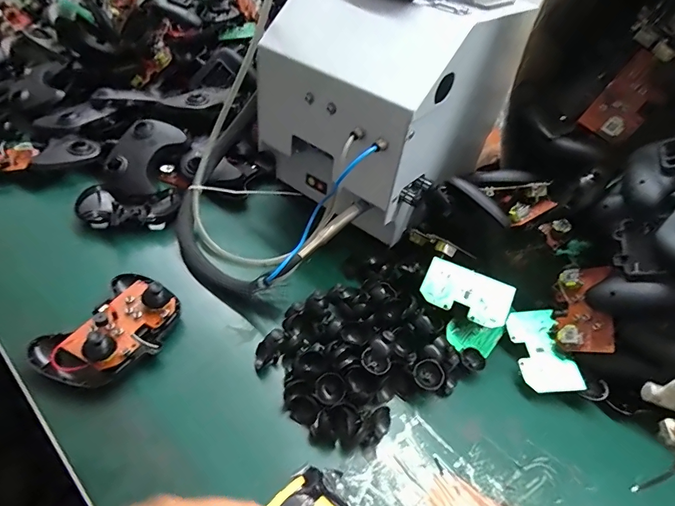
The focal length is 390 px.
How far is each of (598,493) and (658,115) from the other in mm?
397

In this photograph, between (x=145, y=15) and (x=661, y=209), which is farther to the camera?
(x=145, y=15)

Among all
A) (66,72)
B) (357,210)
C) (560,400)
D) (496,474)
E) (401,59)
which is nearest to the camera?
(496,474)

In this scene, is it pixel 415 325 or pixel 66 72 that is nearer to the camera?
pixel 415 325

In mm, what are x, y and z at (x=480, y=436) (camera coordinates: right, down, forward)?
(135, 172, 364)

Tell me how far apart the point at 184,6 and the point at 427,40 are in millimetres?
505

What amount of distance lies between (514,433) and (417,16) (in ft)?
1.834

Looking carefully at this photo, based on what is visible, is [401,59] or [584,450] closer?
[584,450]

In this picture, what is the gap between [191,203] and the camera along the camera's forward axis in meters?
0.518

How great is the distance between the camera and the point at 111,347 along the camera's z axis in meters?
0.357

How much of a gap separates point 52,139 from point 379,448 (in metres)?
0.620

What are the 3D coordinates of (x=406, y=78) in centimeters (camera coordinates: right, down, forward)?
(11.7, -29.4, 65.7)

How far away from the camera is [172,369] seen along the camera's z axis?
38.4cm

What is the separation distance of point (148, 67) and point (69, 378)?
0.617 meters

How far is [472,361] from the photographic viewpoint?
0.407 metres

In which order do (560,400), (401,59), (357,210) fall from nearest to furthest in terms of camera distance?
(560,400), (357,210), (401,59)

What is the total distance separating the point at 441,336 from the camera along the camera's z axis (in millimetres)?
407

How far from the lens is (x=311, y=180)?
567 mm

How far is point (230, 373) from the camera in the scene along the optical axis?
38.7 cm

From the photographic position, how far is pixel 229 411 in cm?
36.3

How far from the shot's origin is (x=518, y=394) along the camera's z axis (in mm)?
395

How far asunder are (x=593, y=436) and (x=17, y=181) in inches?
30.10

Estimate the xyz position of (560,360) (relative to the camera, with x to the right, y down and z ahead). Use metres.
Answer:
(0.236, 0.114, 0.408)
